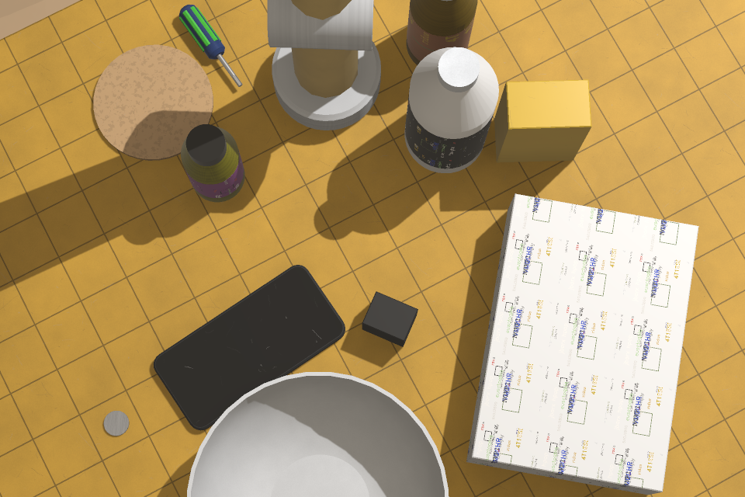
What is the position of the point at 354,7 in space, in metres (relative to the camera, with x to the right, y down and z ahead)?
(-0.013, -0.168, 1.020)

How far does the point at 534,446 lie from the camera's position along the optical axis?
1111 mm

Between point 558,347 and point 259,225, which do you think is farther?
point 259,225

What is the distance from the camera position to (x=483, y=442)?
43.74 inches

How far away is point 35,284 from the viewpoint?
3.907 ft

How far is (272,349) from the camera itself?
46.21 inches

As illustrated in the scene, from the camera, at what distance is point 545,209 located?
3.768 feet

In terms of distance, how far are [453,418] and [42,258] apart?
36.0 centimetres

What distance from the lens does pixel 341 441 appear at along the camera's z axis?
1.161 m

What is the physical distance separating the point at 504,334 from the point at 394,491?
15.2 cm

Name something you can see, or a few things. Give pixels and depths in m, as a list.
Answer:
- bottle [450, 109]: 1.079 m
- screwdriver [205, 36]: 1.217 m

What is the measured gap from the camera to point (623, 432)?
43.84 inches

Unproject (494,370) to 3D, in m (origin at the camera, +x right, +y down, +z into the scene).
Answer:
(0.094, 0.094, 1.122)

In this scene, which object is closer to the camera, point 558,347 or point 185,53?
point 558,347

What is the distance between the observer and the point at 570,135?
1141 mm

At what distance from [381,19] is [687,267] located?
0.333m

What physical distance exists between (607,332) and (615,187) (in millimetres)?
144
